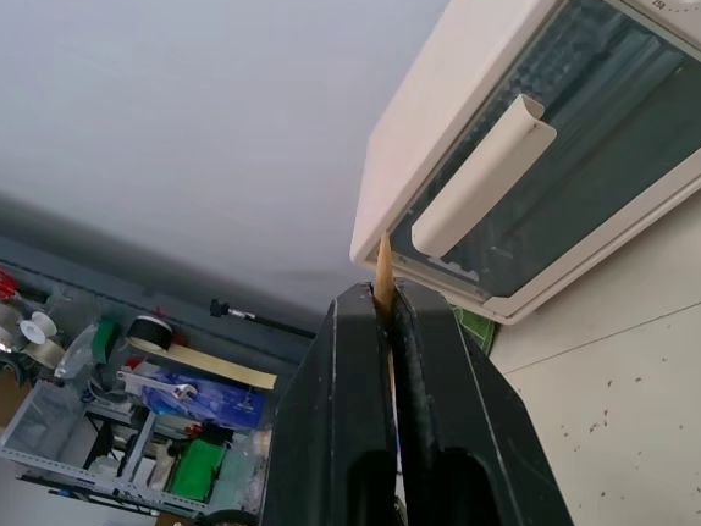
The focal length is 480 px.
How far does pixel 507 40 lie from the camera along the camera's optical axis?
259 millimetres

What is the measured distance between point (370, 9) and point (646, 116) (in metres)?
0.414

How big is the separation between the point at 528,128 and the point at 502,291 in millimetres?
187

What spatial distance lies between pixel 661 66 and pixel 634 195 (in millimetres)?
91

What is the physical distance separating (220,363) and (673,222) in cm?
109.5

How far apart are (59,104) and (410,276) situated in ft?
2.482

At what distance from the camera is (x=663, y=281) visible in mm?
329

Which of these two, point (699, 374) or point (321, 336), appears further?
point (699, 374)

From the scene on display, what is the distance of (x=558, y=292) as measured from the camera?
17.18 inches

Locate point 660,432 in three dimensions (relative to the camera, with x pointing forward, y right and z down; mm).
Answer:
(289, 188, 103)

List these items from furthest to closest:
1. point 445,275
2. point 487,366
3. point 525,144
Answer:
point 445,275, point 525,144, point 487,366

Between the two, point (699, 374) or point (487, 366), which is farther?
point (699, 374)

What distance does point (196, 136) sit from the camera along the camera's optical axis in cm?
83.9

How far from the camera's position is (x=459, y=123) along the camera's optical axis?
0.296 meters

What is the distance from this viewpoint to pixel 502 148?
10.58 inches

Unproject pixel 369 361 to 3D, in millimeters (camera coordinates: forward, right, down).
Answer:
(68, 3, 14)

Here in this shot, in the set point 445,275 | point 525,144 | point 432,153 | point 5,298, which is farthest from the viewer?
point 5,298

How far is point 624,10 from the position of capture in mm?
240

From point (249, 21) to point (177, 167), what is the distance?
350 millimetres

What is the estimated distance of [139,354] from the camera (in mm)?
1282

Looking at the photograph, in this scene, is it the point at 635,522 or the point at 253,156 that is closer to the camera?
the point at 635,522

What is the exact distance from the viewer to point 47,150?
0.931 meters

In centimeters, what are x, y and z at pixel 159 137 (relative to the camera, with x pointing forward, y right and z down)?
(85.7, -33.8, -22.3)
